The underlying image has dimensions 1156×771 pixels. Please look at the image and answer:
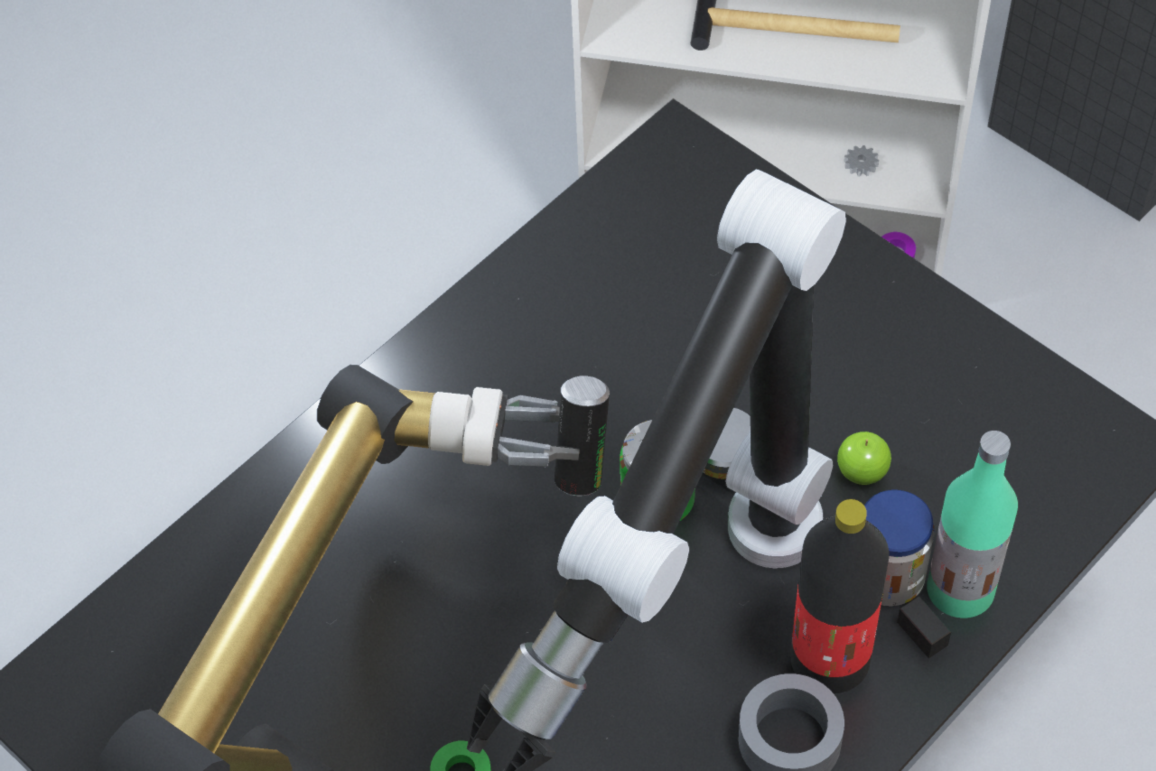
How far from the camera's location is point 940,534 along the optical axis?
2.369 m

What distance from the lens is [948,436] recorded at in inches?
102.15

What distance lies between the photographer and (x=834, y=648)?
2324 mm

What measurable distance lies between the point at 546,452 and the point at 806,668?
0.366 meters

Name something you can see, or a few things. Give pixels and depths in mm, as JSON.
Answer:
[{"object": "bottle", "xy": [974, 533], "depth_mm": 2309}]

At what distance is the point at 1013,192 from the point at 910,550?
1.386 meters

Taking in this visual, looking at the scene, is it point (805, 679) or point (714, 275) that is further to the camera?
point (714, 275)

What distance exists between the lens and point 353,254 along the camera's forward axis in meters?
3.582

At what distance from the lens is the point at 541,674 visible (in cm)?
196.5

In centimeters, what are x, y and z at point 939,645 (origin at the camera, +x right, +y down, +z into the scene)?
(39.7, 28.6, 242.3)

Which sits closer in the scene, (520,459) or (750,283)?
(750,283)

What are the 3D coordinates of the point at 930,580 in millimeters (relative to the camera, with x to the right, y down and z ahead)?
(392, 216, 2453)

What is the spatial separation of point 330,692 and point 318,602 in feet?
0.377

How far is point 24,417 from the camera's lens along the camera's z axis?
341.9 centimetres

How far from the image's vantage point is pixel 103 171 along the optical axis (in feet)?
12.126

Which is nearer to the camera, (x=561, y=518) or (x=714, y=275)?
(x=561, y=518)

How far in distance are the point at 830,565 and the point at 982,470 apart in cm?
19.0

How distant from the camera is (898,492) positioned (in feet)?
7.907
